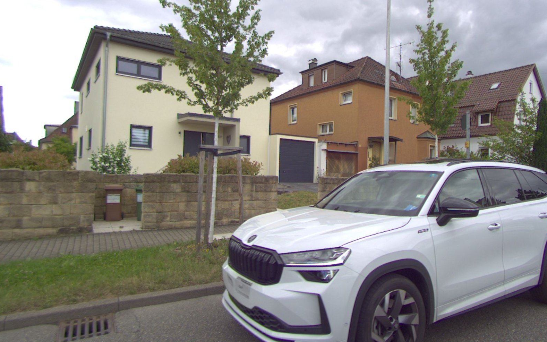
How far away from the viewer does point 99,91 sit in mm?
14822

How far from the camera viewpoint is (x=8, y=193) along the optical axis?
6.98 meters

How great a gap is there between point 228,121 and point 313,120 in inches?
371

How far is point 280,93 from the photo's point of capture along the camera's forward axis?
94.9 ft

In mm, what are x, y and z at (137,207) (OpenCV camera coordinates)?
(-3606, 926, 9272)

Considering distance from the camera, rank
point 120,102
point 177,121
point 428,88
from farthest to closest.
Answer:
point 177,121 → point 120,102 → point 428,88

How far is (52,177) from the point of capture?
23.9ft

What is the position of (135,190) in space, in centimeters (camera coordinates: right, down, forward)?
(-365, 49, 922)

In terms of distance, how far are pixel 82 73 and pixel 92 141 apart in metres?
7.35

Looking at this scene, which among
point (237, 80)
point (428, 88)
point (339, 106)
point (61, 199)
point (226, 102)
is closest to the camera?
point (237, 80)

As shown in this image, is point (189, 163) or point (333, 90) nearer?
point (189, 163)

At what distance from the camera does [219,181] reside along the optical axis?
8972 mm

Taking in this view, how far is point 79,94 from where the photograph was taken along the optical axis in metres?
23.4

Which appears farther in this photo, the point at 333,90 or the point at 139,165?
the point at 333,90

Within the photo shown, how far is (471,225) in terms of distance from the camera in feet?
10.3

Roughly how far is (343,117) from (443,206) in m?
19.5

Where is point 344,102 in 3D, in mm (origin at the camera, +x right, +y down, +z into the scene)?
(4634, -4271, 21997)

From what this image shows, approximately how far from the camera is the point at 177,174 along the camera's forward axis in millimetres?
8413

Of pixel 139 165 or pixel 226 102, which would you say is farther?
pixel 139 165

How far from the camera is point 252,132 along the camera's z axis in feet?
62.2

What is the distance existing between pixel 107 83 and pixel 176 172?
8.86 meters

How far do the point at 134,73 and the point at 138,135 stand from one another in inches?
106

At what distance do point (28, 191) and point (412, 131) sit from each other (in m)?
23.4
